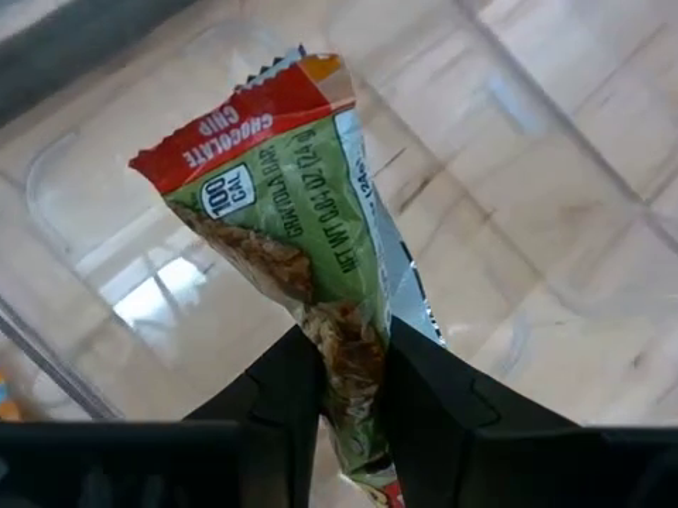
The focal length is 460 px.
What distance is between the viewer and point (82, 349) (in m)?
0.186

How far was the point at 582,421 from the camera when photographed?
24.6cm

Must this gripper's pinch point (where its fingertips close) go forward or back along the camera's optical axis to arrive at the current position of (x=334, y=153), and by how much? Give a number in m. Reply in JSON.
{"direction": "back", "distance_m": 0.031}

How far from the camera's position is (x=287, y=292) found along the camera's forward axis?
8.7cm

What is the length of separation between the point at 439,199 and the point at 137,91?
15.8 cm

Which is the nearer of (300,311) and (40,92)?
(300,311)

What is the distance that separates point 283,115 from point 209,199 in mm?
20

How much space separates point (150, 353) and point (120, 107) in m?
0.113

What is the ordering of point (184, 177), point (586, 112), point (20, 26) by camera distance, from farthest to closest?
point (586, 112) > point (20, 26) > point (184, 177)

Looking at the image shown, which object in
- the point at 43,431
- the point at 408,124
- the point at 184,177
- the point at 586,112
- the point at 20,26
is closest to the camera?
the point at 43,431

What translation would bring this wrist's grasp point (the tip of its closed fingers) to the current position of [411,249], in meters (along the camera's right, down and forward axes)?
(0.033, -0.023, 0.123)

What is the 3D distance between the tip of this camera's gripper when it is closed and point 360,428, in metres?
0.023

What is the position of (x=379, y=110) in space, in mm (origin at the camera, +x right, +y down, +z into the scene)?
(20, -74, 240)

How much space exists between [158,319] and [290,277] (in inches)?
5.25

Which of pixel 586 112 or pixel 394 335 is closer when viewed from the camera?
pixel 394 335

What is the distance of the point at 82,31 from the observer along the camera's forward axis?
0.198 m

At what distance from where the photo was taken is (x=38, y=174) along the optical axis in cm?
19.1

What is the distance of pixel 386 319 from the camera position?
89 millimetres

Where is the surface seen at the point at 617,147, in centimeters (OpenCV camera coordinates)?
(16.4, -6.3, 27.9)

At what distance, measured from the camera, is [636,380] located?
25.8 centimetres

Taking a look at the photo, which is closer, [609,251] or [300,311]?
[300,311]

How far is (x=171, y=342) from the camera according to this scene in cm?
19.6

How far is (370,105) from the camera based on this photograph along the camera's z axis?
239 mm

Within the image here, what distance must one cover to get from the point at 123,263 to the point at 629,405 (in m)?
0.270

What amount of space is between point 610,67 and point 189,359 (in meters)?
0.294

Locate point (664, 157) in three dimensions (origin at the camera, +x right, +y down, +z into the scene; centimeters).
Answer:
(19.6, -5.8, 28.7)

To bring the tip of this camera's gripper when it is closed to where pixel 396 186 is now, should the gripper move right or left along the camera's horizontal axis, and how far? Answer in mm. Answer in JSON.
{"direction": "right", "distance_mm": 26}
